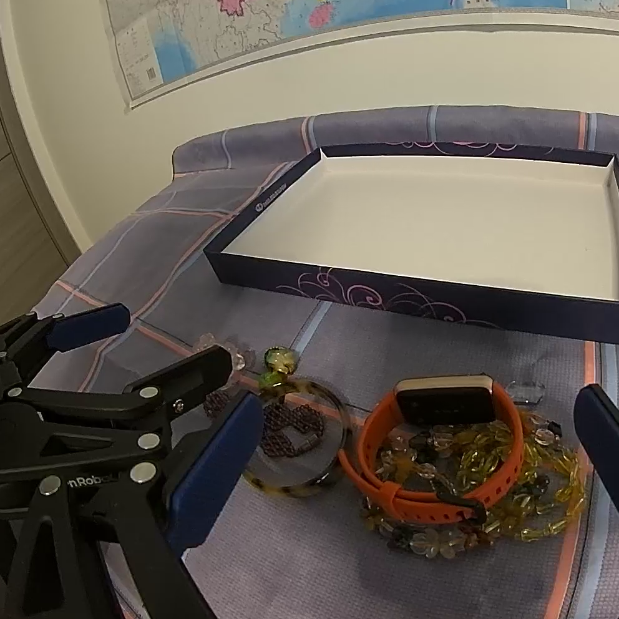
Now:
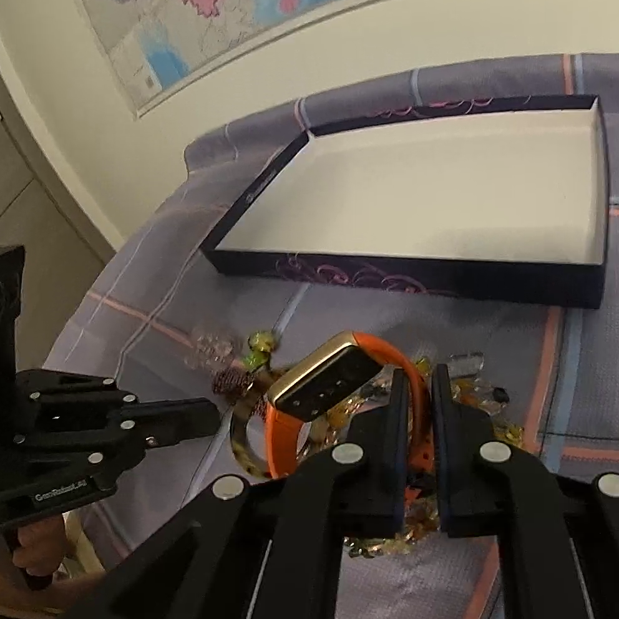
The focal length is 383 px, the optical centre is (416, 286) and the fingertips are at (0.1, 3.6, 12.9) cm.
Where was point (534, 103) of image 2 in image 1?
[555, 155]
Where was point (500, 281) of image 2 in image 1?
[547, 315]
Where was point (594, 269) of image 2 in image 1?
out of view
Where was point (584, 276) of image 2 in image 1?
out of view
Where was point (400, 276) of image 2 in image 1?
[445, 303]
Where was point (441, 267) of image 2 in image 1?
[489, 296]
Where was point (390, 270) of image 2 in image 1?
[435, 296]
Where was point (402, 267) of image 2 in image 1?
[448, 294]
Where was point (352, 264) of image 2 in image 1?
[393, 286]
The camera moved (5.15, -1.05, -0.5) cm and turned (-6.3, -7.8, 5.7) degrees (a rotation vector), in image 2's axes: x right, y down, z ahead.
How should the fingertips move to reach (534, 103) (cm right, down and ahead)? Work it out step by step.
Same point in image 1: (555, 155)
Lens distortion: noticeable, but triangulation still works here
Without the rotation = (555, 155) rotated by (6.3, 7.8, -5.7) degrees = (608, 78)
Parallax in x = 608 - 534 = 74 px
Pixels from centre = 608 - 416 = 192 px
Depth = (focal length * move right - pixels from centre * move ahead) / parallax = (383 * 5.15 - 192 * (-0.5)) / 74 = (1972.45 - (-96)) / 74 = 2068.45 / 74 = 28.0 cm
Right of the camera: about 9.7 cm
Down from the camera: about -15.1 cm
From the fingertips = (right, down, depth) - fingertips = (9.7, -15.1, 28.0) - (0.1, 3.6, 12.9) = (9.6, -18.7, 15.1) cm
Between the fingers? no
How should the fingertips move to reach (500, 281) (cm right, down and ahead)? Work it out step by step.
Same point in image 1: (547, 315)
Lens distortion: small
Without the rotation = (547, 315) rotated by (6.3, 7.8, -5.7) degrees = (609, 257)
Parallax in x = 609 - 500 = 109 px
Pixels from centre = 609 - 416 = 193 px
Depth = (focal length * move right - pixels from centre * move ahead) / parallax = (383 * 5.15 - 193 * (-0.5)) / 109 = (1972.45 - (-96.5)) / 109 = 2068.95 / 109 = 19.0 cm
Right of the camera = (x - centre x) * depth / focal length = (500 - 416) * 19.0 / 383 = 4.2 cm
Down from the camera = (y - centre y) * depth / focal length = (281 - 286) * 19.0 / 383 = -0.2 cm
From the fingertips = (right, down, depth) - fingertips = (4.2, -0.2, 19.0) - (0.1, 3.6, 12.9) = (4.1, -3.8, 6.1) cm
Between the fingers? no
